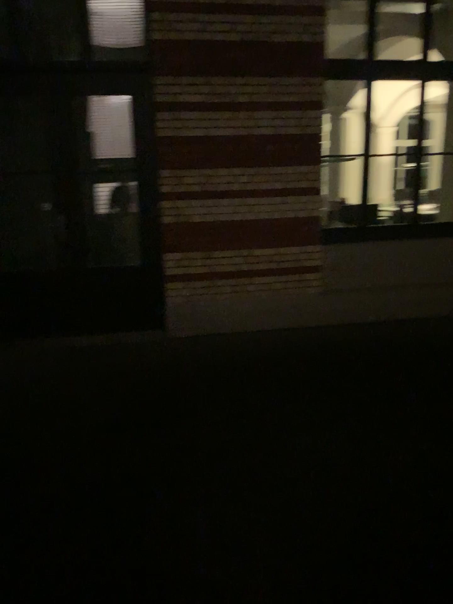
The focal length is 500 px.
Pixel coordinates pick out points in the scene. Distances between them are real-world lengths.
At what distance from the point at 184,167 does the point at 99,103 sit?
0.95 metres

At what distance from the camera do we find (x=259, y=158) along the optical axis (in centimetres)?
466

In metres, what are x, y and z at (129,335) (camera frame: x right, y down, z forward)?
(-0.94, 0.39, 4.91)

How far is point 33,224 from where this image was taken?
4.69 meters

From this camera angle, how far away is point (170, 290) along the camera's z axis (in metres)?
4.82

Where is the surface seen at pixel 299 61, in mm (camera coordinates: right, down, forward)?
(670, -2114, 4516)

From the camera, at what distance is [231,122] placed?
4551 mm

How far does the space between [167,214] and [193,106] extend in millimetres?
994

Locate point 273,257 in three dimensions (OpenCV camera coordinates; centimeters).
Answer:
(47, -37, 491)

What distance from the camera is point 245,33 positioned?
4.40m

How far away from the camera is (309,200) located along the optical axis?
15.8 feet

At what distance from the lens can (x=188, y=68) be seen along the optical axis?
4.39 meters

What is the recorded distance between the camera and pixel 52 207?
4676mm

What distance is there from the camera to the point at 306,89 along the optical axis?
4.57 metres
